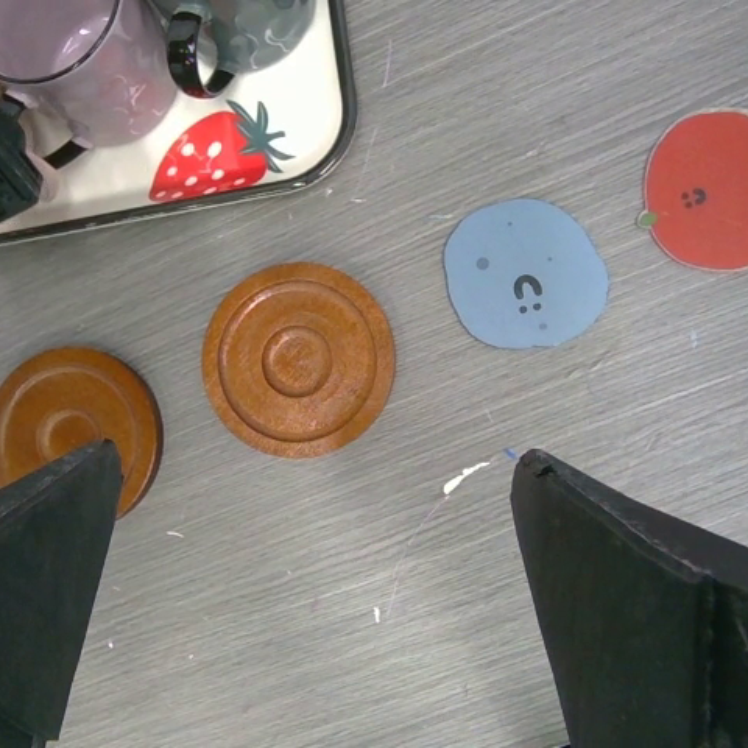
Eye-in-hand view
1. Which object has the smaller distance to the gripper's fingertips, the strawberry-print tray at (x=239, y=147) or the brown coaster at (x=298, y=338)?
the brown coaster
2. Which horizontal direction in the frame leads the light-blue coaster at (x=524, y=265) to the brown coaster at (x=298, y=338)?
left
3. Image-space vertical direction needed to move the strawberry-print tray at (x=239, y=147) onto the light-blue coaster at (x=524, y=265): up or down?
down
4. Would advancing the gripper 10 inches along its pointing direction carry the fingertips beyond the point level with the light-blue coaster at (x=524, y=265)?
yes
